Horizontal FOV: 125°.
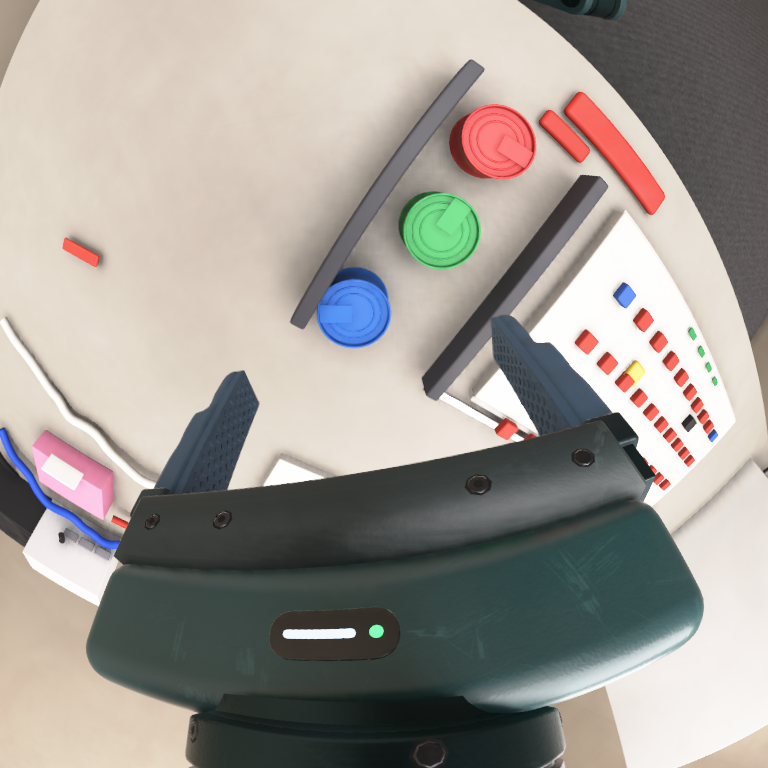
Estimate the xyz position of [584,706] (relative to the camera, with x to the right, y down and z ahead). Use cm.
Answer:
(107.7, 173.2, 108.6)

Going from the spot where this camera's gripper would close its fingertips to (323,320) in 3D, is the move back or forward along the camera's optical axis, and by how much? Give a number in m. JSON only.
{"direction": "forward", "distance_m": 0.097}

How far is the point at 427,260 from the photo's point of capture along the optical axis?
0.232 meters

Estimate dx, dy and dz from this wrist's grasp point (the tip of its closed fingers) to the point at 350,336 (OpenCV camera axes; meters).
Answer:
(-0.018, -0.026, 0.108)

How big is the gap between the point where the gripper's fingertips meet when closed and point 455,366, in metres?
0.129

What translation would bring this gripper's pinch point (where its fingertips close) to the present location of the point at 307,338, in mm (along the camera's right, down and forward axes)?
(-58, -29, 141)

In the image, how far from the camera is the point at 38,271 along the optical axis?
22.5 cm

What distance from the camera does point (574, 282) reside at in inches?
10.18

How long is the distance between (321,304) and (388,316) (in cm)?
4.9

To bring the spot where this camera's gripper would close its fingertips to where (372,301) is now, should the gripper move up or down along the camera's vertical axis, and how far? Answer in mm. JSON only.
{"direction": "up", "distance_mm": 49}

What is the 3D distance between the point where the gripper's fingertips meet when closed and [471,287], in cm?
16.3

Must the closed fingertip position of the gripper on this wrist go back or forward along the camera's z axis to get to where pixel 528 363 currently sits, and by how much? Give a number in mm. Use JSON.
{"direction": "back", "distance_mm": 44}

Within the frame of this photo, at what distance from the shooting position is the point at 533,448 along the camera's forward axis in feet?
0.204

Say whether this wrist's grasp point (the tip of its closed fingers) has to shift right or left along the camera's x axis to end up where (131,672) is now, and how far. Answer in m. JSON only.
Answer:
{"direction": "left", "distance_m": 0.036}

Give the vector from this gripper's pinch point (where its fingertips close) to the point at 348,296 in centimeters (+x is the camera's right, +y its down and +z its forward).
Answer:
(-1.8, -5.3, 9.1)

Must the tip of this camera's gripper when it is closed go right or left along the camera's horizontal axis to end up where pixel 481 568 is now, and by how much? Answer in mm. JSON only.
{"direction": "right", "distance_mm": 21}

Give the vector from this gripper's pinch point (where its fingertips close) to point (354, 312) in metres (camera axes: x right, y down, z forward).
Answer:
(-0.014, -0.042, 0.098)

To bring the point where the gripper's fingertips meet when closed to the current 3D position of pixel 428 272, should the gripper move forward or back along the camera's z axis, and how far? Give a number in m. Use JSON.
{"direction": "forward", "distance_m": 0.116}

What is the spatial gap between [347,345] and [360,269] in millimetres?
60

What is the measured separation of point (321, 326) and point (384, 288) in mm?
58
